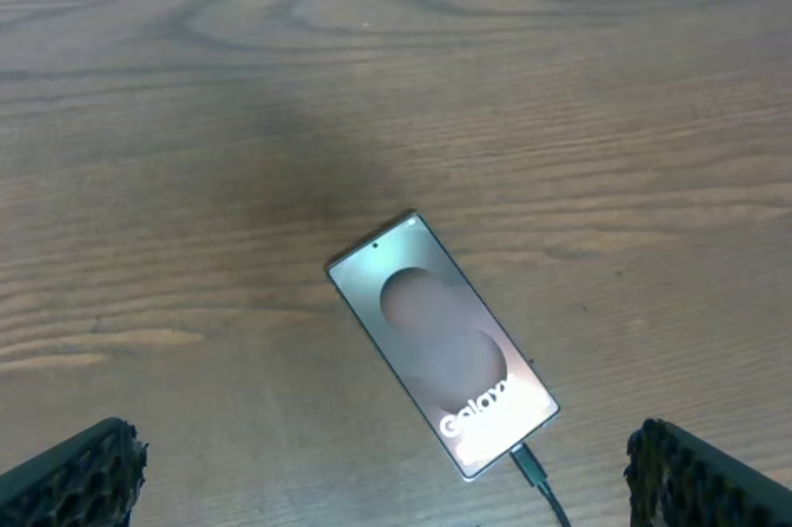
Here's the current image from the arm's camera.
Let me know the depth of the phone.

34.8 centimetres

Estimate the phone's real width, not how big it looks in the image.

7.4 centimetres

